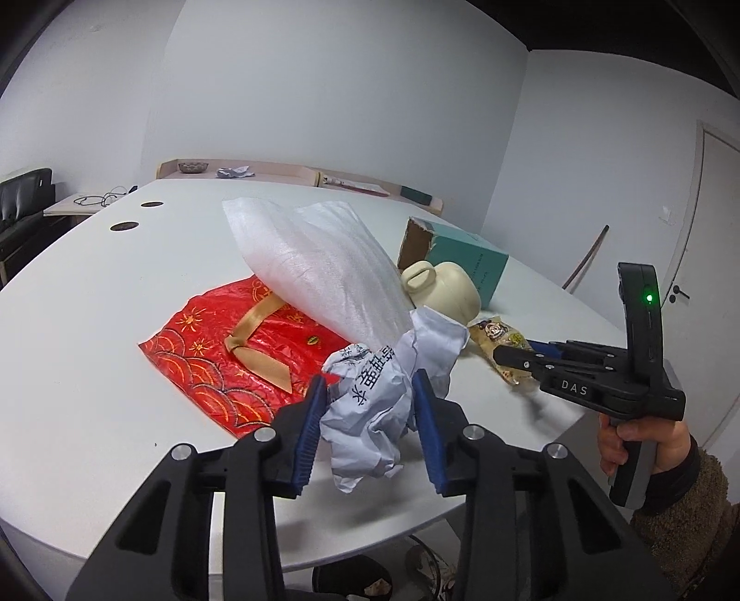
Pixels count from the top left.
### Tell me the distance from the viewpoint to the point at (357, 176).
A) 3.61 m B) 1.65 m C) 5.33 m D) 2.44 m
B

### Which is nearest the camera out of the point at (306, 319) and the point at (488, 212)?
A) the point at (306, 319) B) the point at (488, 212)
A

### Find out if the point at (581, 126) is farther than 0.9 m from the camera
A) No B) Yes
B

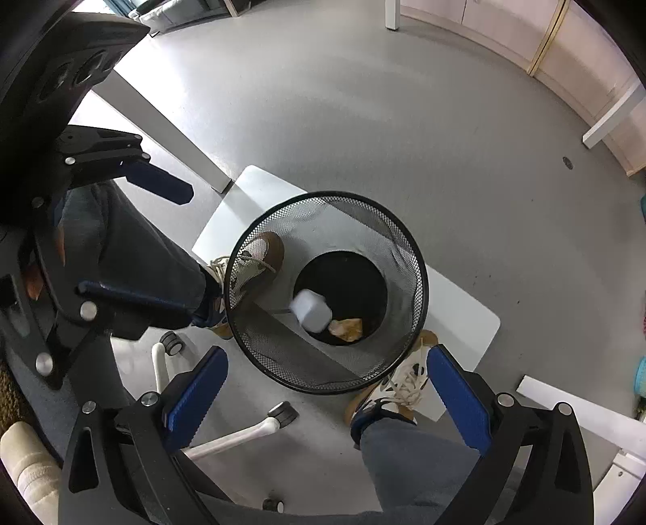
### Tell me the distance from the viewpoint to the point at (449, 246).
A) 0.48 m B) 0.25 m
A

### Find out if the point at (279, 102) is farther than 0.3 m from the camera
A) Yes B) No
A

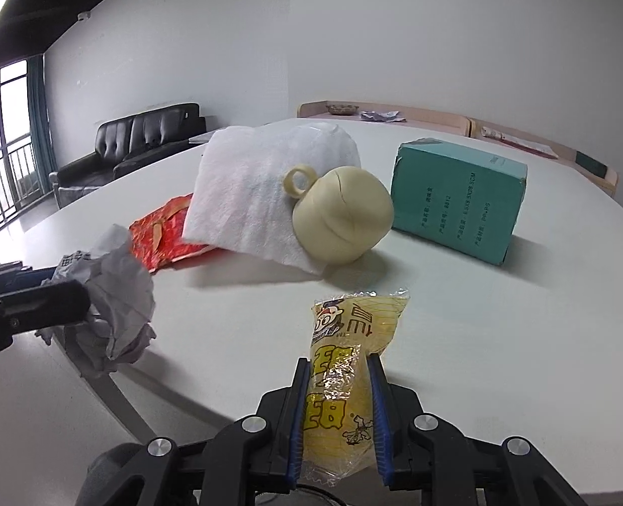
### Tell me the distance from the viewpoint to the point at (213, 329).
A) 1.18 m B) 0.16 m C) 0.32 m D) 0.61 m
B

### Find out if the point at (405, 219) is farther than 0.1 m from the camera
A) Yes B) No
A

